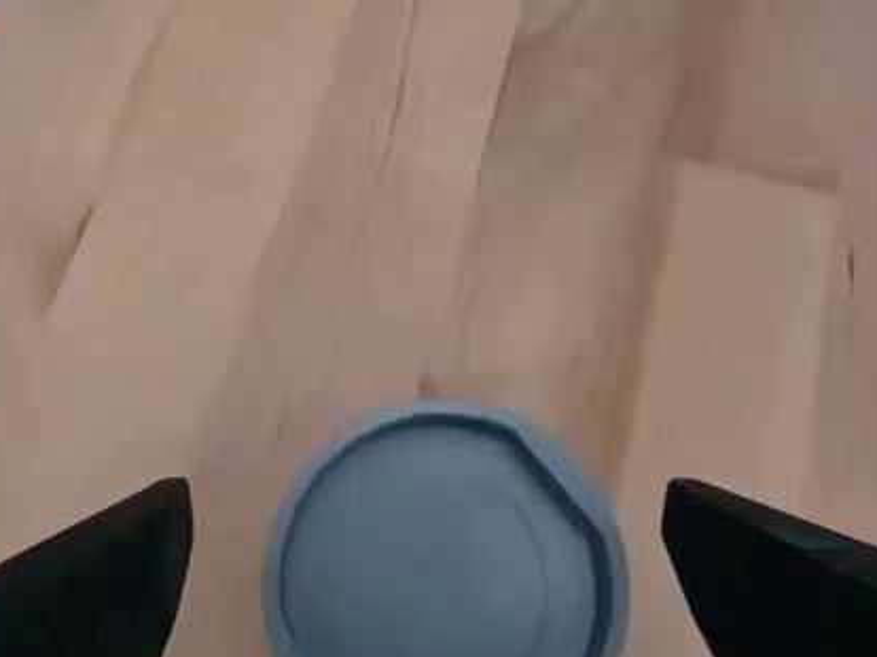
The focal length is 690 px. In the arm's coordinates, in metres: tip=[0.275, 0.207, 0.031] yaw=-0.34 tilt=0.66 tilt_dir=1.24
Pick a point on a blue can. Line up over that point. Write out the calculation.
Blue can: pixel (441, 573)
Going straight down, the gripper lands at: (432, 513)
Offset right in the picture ≈ 0.001 m
Offset up in the picture ≈ -0.010 m
Picture right, in the arm's axes = (cos(yaw), sin(yaw)) = (cos(-0.34), sin(-0.34)) = (0.943, -0.333)
Picture up, in the arm's axes = (-sin(yaw), cos(yaw)) = (0.333, 0.943)
Move = offset right × picture right + offset up × picture up = 0.001 × (0.943, -0.333) + (-0.010) × (0.333, 0.943) = (-0.002, -0.010) m
Goal = tip + move = (0.275, 0.207) + (-0.002, -0.010) = (0.273, 0.197) m
Length of the move = √((-0.002)² + (-0.010)²) = 0.010 m
Lined up to begin with (within 0.02 m)? 0.010 < 0.02, so yes
